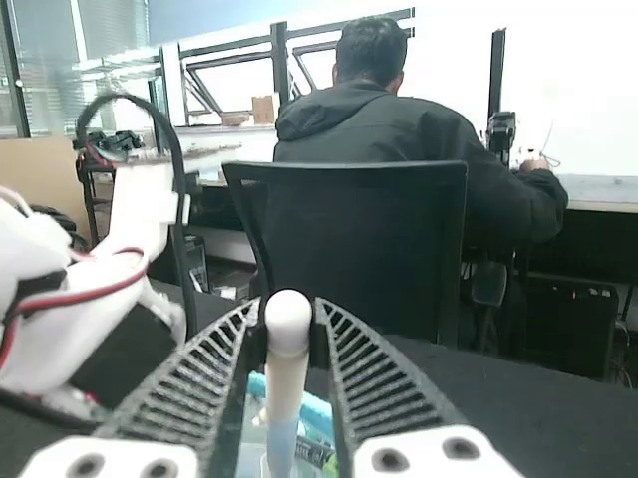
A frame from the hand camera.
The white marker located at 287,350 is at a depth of 12.6 cm.
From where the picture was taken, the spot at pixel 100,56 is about 304.4 cm away.
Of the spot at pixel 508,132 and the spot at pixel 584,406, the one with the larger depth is the spot at pixel 508,132.
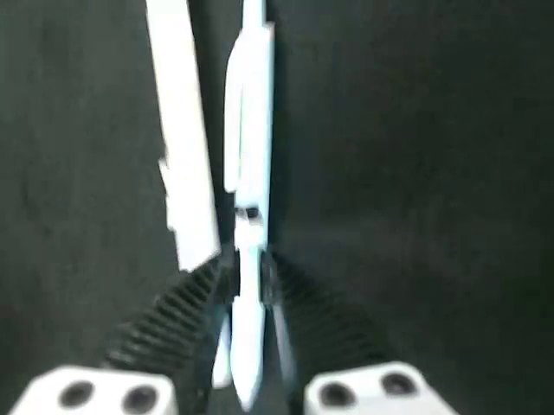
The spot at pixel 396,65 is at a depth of 12.0 cm.
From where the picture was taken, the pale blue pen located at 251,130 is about 12.1 cm away.
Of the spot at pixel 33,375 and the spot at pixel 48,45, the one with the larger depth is the spot at pixel 33,375.
